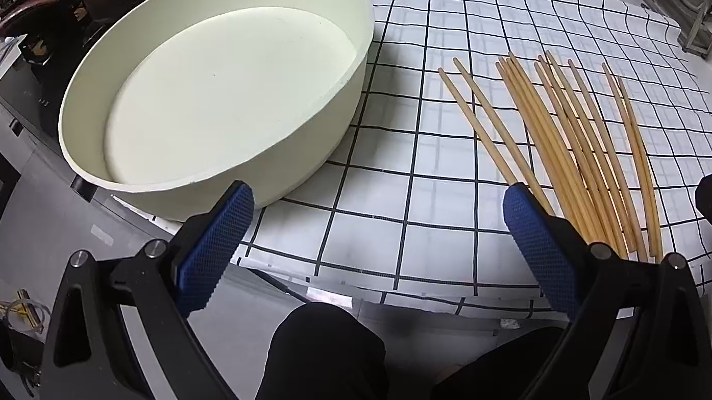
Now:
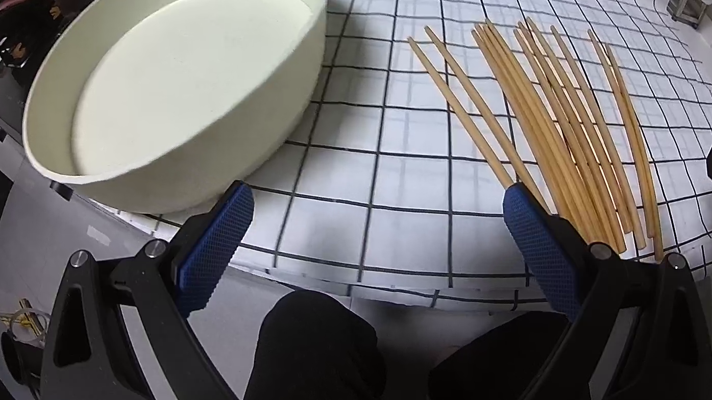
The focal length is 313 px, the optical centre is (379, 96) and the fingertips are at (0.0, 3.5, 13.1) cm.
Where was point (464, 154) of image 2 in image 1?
[489, 178]
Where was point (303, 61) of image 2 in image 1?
[350, 90]
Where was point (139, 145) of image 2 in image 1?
[177, 157]
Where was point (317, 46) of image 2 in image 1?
[361, 75]
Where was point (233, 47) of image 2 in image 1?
[274, 68]
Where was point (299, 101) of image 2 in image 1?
[343, 126]
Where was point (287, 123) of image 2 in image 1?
[331, 146]
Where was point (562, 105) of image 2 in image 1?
[577, 135]
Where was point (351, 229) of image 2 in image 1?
[387, 242]
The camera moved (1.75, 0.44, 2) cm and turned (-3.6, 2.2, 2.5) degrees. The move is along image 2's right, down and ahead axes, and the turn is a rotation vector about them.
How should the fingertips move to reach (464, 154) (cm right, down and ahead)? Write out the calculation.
Same point in image 1: (489, 178)
Lens distortion: too large to triangulate
Depth ≈ 19.8 cm
Right of the camera ≈ 5.6 cm
Down from the camera ≈ 3.8 cm
From the fingertips = (right, down, depth) − fingertips = (5.6, 3.8, 19.8) − (0.0, 3.5, 13.1) = (5.6, 0.3, 6.7) cm
Would the fingertips close on that exact spot? no
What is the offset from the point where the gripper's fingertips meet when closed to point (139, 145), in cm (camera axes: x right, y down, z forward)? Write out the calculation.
Same point in image 1: (177, 157)
Lens distortion: too large to triangulate
Depth ≈ 17.2 cm
Right of the camera ≈ -17.1 cm
Down from the camera ≈ 3.5 cm
From the fingertips = (right, down, depth) − fingertips = (-17.1, 3.5, 17.2) − (0.0, 3.5, 13.1) = (-17.1, 0.0, 4.1) cm
Would the fingertips close on that exact spot? no
